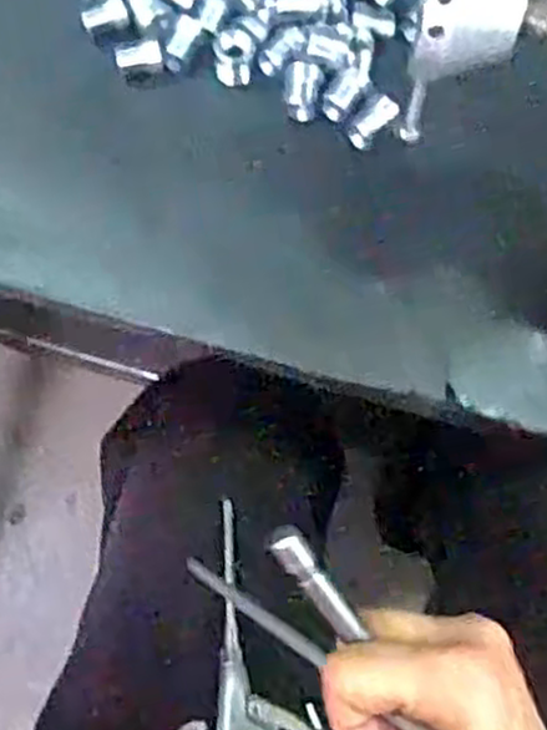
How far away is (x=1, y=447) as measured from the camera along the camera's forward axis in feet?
3.295

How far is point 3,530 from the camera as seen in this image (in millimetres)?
989

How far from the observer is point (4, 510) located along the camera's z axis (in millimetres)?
995

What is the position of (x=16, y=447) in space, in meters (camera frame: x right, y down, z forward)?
(-0.284, 0.090, 1.010)

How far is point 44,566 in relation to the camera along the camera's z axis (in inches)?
39.43

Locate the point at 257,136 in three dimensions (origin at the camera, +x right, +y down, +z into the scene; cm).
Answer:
(-0.9, -12.4, 49.5)

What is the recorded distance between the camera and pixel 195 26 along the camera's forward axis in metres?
0.474

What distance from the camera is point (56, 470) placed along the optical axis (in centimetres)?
102.2

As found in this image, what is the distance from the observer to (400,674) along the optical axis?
0.305 metres

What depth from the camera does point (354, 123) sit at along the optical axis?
469mm

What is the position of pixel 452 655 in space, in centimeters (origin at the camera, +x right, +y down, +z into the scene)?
(5.6, 9.2, 30.5)

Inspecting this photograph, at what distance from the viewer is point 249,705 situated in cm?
48.1

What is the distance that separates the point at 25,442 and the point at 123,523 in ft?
1.591
